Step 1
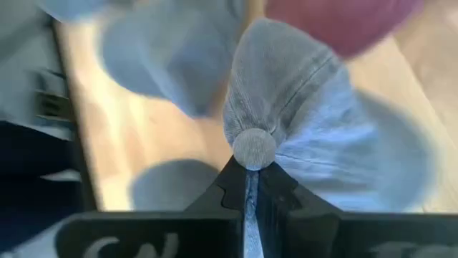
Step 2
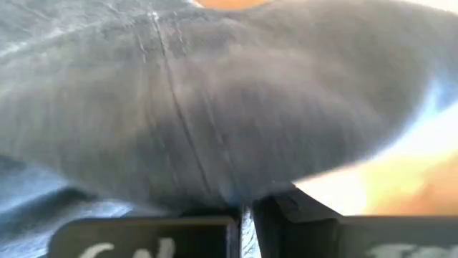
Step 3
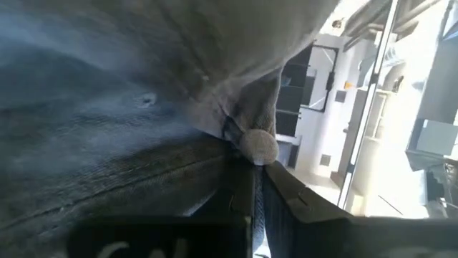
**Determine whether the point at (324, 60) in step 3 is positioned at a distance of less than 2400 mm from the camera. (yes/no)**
No.

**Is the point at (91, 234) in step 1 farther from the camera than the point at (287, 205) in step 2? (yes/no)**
No.

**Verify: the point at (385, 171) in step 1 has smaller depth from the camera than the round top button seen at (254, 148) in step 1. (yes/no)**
No.

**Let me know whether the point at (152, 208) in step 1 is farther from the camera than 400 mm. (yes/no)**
No.

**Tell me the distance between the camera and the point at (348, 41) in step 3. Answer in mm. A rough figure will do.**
3633 mm.

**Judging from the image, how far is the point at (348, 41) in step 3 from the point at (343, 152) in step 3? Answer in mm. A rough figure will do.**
1741 mm.

